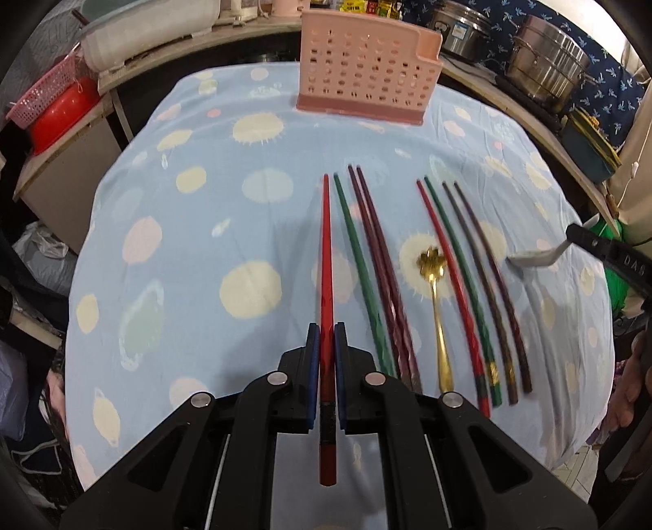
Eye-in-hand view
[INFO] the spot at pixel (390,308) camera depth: 17.6 cm
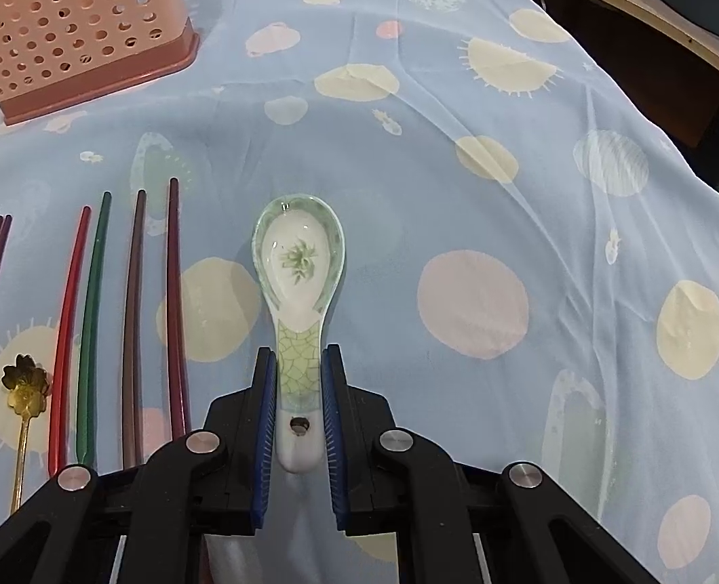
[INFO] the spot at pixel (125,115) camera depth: 22.4 cm
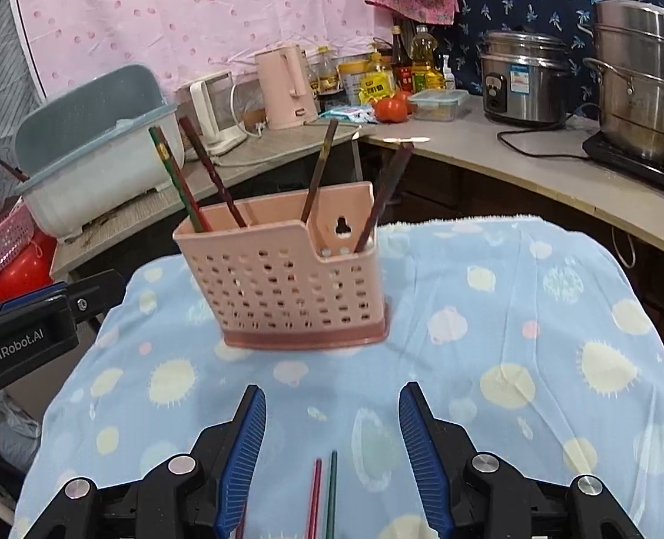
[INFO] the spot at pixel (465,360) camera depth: 32.1 cm
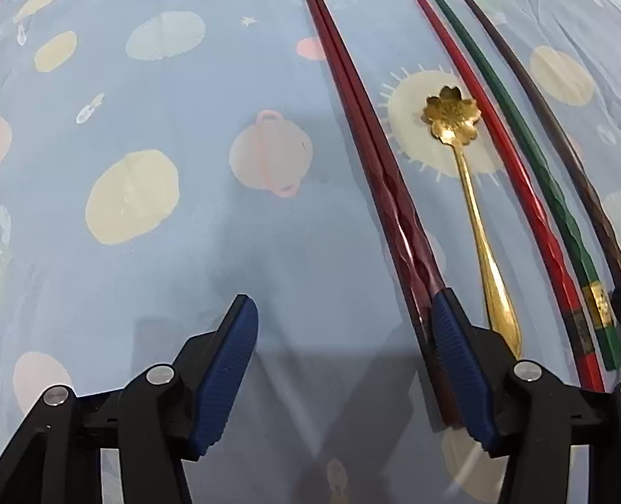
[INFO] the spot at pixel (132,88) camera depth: 16.8 cm
